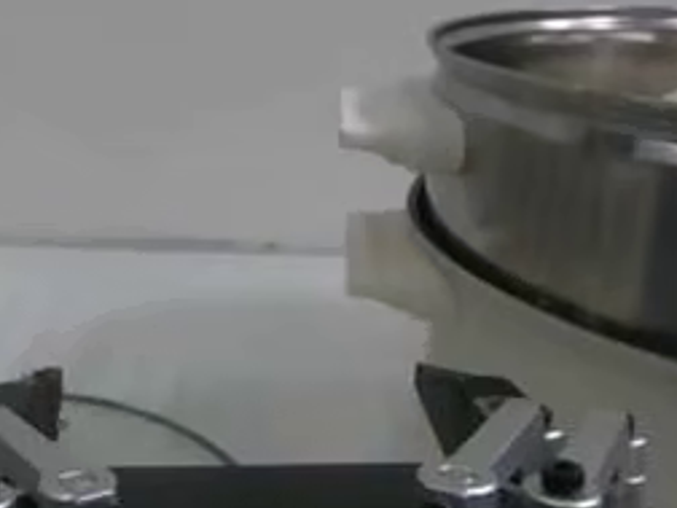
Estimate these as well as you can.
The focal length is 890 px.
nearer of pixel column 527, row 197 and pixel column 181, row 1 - Pixel column 527, row 197
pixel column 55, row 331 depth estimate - 0.571 m
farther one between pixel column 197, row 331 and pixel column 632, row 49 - Pixel column 197, row 331
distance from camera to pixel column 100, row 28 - 0.660 m
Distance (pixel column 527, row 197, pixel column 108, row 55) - 0.464 m
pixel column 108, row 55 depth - 0.668 m
